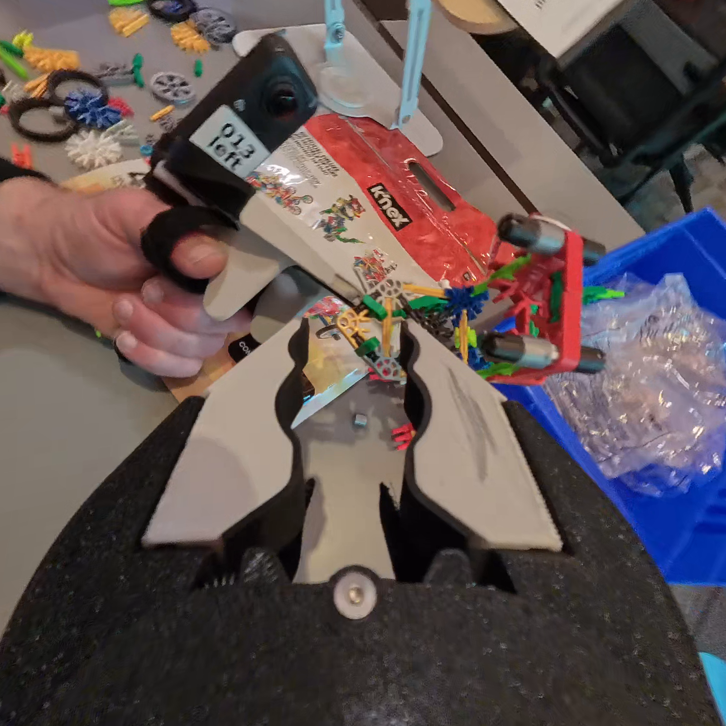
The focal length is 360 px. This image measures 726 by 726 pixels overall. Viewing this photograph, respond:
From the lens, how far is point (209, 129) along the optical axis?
0.688 ft

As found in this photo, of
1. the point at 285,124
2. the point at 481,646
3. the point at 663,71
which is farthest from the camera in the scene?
the point at 663,71

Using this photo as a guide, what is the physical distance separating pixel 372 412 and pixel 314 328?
0.265 feet

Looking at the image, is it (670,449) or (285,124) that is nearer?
(285,124)

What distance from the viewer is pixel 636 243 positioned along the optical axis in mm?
302

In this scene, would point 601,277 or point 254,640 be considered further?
point 601,277

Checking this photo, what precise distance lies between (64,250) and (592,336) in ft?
1.216

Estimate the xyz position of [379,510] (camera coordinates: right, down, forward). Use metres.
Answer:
(0.012, 0.104, 0.260)

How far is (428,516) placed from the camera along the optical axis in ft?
0.231

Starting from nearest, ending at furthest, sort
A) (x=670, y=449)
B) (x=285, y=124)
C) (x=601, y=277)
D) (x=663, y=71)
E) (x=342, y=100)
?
1. (x=285, y=124)
2. (x=670, y=449)
3. (x=601, y=277)
4. (x=342, y=100)
5. (x=663, y=71)

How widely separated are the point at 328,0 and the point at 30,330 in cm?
44.1

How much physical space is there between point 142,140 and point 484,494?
0.393 metres

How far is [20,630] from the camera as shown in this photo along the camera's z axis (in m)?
0.050

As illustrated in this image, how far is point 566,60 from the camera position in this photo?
222mm

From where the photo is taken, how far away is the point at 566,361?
0.357ft

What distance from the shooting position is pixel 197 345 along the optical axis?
207 mm

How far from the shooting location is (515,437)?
83 millimetres

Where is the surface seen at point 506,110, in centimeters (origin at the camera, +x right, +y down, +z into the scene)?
(20.4, -36.0, 52.1)

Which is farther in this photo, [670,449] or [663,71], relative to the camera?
[663,71]

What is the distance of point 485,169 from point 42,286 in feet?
1.511

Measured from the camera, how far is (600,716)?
42 millimetres

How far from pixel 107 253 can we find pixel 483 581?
216mm

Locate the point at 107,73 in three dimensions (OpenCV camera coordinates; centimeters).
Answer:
(-23.0, -26.0, 32.3)
